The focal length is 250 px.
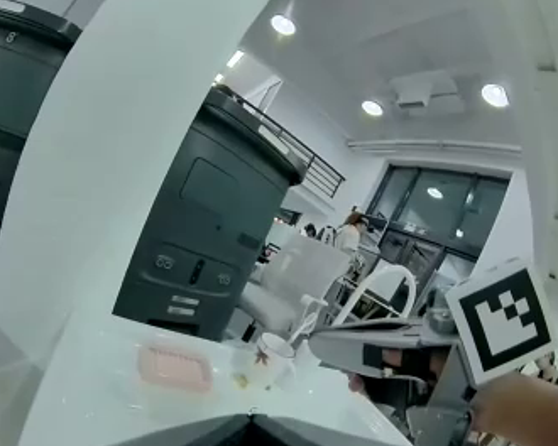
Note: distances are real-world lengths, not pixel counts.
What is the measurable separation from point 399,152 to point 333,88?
234.5cm

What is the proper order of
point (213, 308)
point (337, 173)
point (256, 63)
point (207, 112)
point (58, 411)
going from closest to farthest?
point (58, 411) → point (207, 112) → point (213, 308) → point (256, 63) → point (337, 173)

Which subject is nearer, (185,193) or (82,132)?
(82,132)

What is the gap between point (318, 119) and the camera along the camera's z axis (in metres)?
7.00

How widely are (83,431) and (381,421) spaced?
635mm

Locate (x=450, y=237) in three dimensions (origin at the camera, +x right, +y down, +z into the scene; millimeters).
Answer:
(3973, 155, 5537)

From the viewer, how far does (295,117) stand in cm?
666.4

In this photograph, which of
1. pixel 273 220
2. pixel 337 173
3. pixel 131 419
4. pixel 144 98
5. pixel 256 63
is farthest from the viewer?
pixel 337 173

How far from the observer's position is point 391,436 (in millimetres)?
442

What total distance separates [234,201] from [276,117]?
243.94 inches

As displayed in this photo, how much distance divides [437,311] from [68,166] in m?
0.47

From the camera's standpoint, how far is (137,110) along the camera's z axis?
0.34 meters

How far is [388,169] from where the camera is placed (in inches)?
304.03

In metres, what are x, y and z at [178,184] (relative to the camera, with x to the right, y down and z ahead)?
(-0.268, -0.111, 0.674)

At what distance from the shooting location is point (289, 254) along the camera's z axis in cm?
169.6

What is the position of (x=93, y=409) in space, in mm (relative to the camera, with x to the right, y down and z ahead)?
(-208, 200, 188)

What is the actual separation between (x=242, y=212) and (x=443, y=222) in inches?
253.38

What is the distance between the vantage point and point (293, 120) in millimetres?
6667

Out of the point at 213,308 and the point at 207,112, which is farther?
the point at 213,308

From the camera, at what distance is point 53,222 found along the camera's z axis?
0.30 meters

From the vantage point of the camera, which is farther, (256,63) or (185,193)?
(256,63)

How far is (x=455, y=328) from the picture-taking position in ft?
0.49

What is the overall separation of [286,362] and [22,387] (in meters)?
0.53
